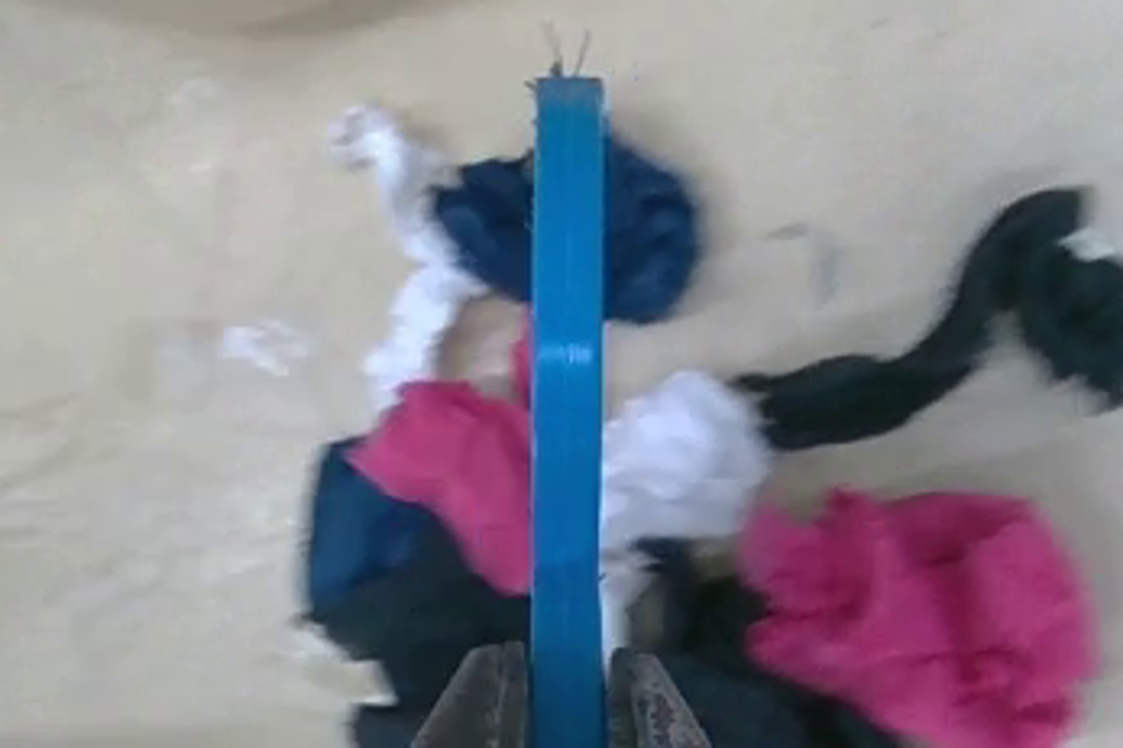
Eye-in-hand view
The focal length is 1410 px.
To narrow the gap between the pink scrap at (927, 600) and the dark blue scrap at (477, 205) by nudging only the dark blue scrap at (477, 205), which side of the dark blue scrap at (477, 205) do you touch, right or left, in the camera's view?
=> left
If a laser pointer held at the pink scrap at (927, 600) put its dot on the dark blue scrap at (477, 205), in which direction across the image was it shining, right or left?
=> left
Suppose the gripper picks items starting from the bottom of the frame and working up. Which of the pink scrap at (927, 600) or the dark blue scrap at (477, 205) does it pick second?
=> the dark blue scrap
